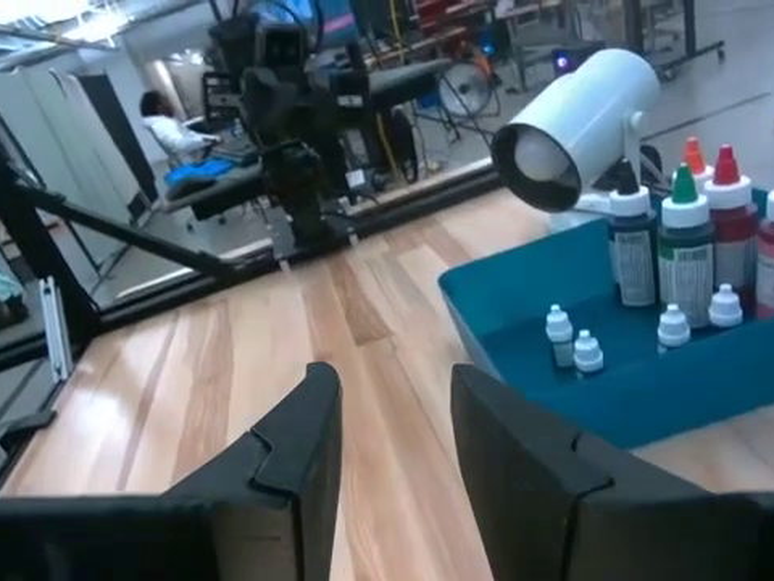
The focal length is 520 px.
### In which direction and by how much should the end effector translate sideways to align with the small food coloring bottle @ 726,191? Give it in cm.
24.5 cm right, approximately.

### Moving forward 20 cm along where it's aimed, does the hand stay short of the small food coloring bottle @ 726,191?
yes

